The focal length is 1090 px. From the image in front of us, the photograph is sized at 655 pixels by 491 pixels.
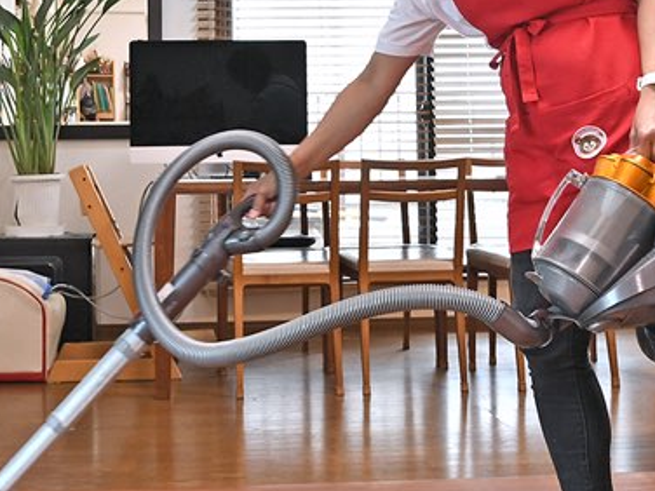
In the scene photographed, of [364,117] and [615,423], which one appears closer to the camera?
[364,117]

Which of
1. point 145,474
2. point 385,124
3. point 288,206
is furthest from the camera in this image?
point 385,124

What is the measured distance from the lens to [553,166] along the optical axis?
62.6 inches

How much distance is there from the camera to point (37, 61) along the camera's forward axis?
451 centimetres

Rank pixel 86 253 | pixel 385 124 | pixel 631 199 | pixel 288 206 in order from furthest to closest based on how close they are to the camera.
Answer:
pixel 385 124 > pixel 86 253 > pixel 288 206 > pixel 631 199

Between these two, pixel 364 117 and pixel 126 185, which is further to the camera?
pixel 126 185

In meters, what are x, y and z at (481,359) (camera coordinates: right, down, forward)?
(0.62, 0.45, 4.38)

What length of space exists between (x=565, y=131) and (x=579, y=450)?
0.48 meters

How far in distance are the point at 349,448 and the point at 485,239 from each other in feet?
8.80

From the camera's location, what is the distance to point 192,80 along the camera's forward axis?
474 centimetres

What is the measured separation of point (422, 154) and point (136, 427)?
99.6 inches

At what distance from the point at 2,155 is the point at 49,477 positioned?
2.73 meters

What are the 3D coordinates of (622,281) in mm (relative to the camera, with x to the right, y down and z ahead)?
(360, 43, 1328)

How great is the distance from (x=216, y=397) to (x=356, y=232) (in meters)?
1.74

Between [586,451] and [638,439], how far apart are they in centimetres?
135

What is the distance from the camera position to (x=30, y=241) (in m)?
4.43

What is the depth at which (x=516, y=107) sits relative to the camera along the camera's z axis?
162cm

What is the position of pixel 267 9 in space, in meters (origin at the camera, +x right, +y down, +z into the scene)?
(-0.29, -1.14, 5.25)

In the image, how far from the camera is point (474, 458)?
2.76 metres

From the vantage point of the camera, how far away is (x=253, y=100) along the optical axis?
4774 millimetres

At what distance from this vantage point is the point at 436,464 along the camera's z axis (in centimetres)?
272

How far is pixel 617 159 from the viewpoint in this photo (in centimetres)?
137

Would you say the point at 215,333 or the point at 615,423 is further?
the point at 215,333
